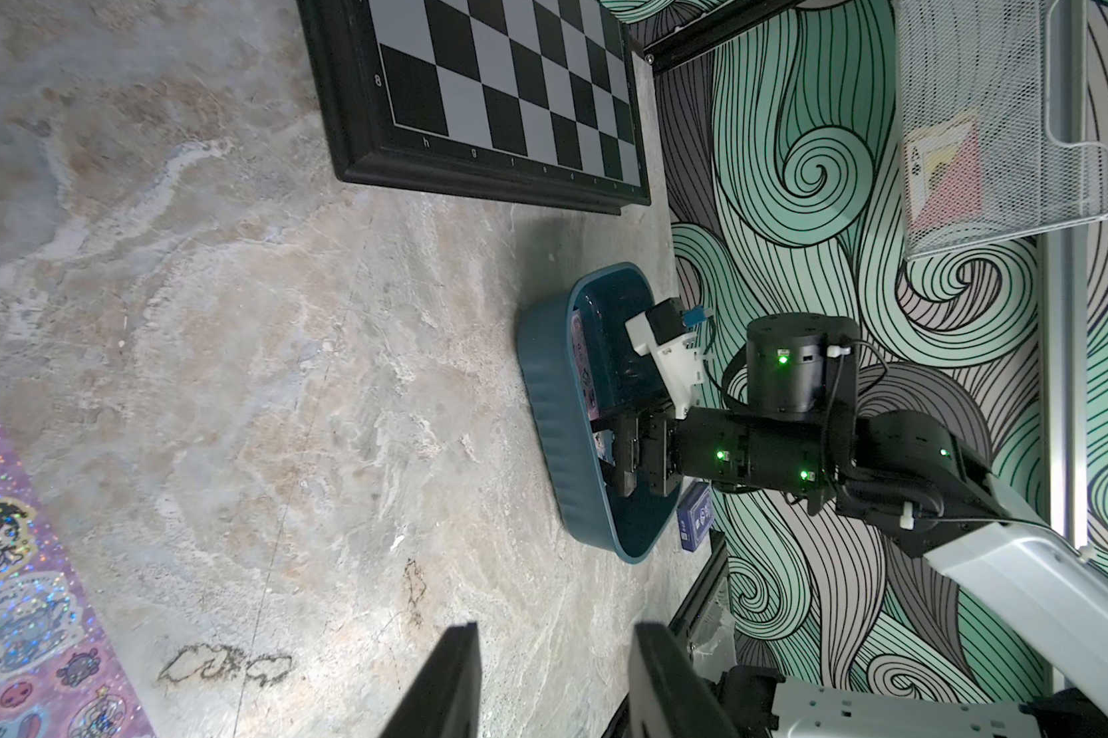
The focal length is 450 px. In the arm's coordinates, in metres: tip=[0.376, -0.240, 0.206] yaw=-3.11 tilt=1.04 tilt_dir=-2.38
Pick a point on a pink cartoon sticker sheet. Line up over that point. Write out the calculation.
Pink cartoon sticker sheet: at (30, 694)
Where the gripper would land: (237, 539)
Error right in the image ~ -0.061 m
Error up in the image ~ -0.044 m
Image right, in the arm's axes = (cos(yaw), sin(yaw)) = (cos(-3.11), sin(-3.11)) = (-1.000, -0.032)
Image up, in the arm's axes = (-sin(yaw), cos(yaw)) = (0.032, -1.000)
Move = error right * image right + error up * image up = -0.061 * (-1.000, -0.032) + (-0.044) * (0.032, -1.000) = (0.060, 0.046) m
Goal = tip + move = (0.376, -0.240) + (0.060, 0.046) = (0.436, -0.194) m
Distance to move = sqrt(0.060**2 + 0.046**2) = 0.076 m
Lined up before the move (within 0.02 m)? 0.076 >= 0.02, so no
